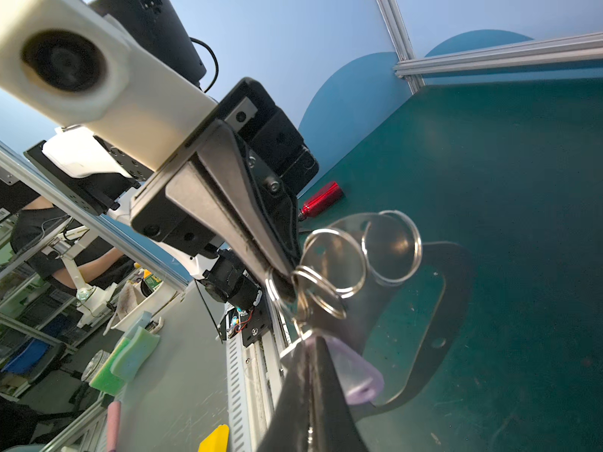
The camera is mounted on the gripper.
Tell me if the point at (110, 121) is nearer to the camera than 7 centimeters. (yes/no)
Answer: no
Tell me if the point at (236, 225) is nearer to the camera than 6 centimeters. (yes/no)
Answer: no
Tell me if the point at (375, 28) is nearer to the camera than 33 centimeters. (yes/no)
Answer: no
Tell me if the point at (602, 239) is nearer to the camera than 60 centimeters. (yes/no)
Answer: yes
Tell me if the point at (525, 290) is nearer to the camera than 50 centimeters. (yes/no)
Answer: yes
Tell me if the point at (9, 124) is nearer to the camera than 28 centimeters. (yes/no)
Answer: no
